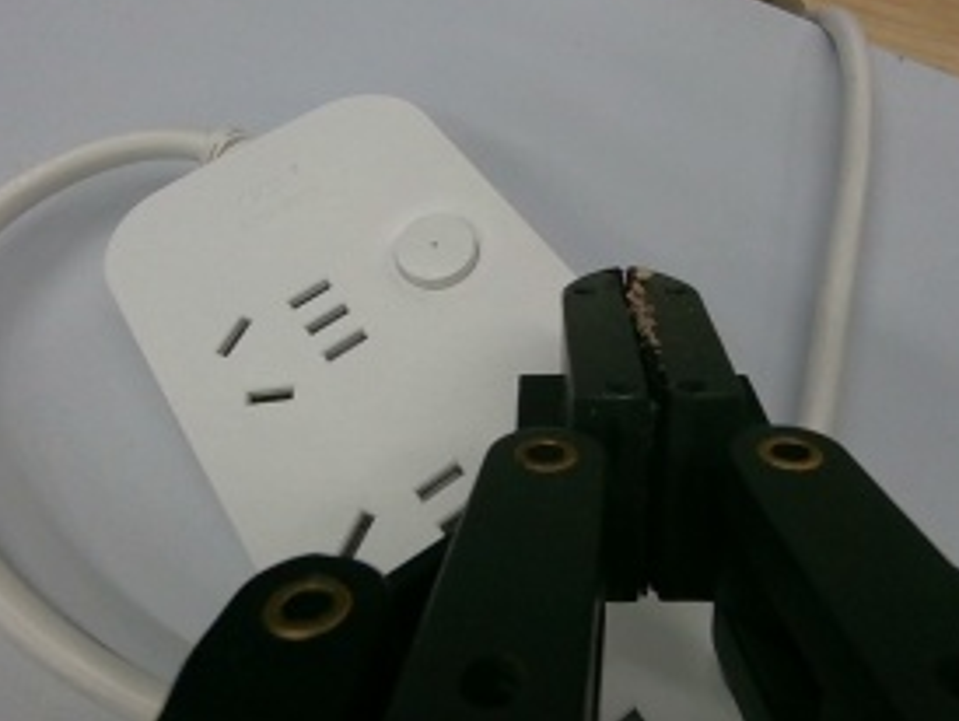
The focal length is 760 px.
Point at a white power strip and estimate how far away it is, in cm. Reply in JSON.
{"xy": [337, 281], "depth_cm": 13.3}
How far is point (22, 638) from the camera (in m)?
0.13
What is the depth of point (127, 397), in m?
0.16
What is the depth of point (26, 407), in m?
0.15
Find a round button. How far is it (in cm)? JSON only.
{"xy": [435, 250], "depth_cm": 13.3}
